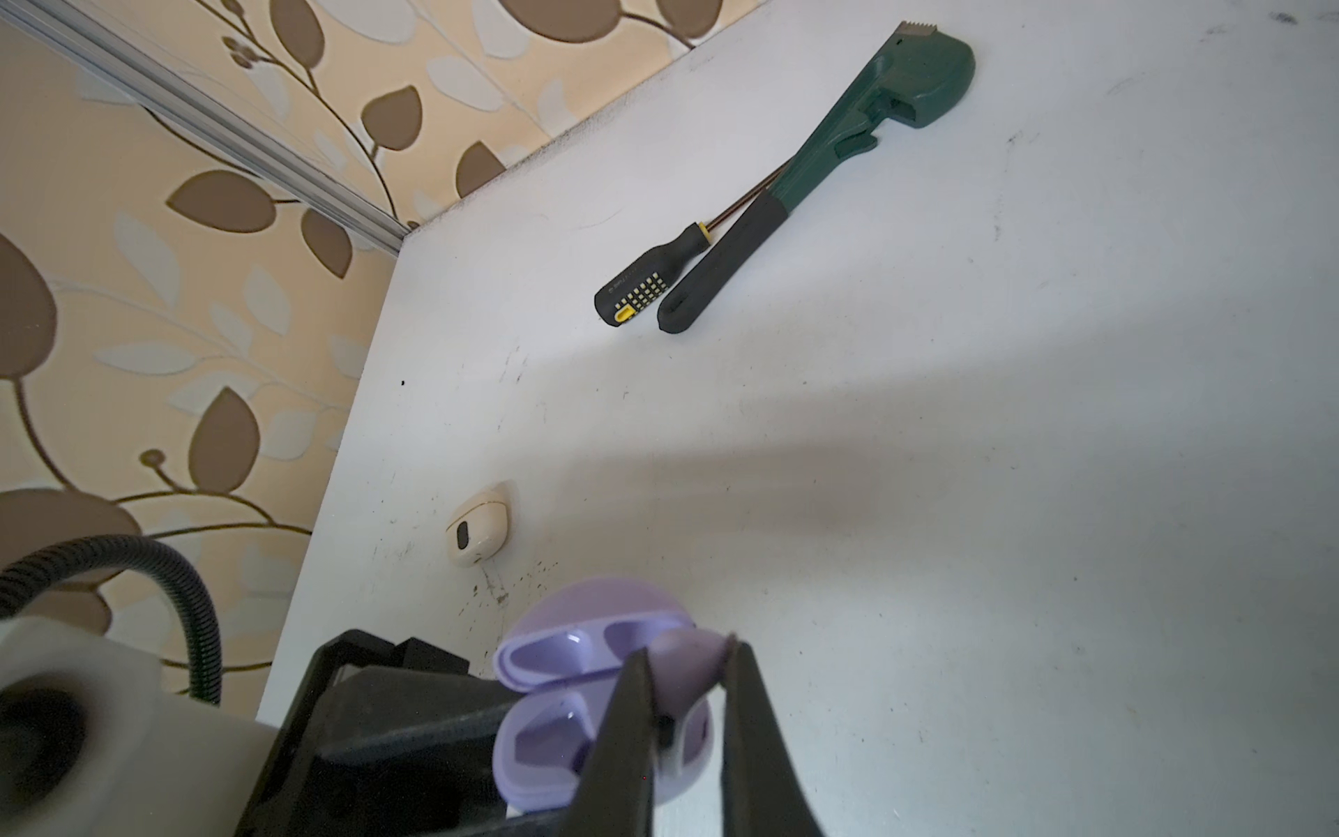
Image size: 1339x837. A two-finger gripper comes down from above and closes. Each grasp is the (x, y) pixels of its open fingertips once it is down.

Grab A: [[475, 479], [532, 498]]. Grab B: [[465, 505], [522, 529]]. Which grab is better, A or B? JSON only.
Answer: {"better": "B", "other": "slips"}

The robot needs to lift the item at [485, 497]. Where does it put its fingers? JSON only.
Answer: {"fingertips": [[471, 585], [500, 478]]}

